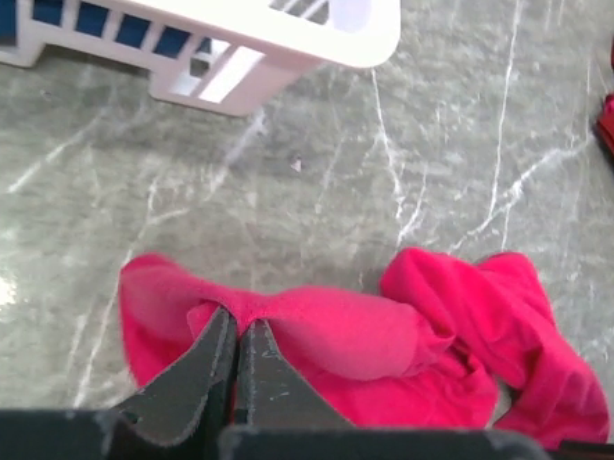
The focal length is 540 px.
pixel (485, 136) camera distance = 0.517 meters.
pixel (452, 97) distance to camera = 0.506 meters.
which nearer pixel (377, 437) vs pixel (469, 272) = Pixel (377, 437).
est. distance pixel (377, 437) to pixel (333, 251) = 0.378 meters.
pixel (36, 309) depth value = 0.302 meters.
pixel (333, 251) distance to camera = 0.410 meters.
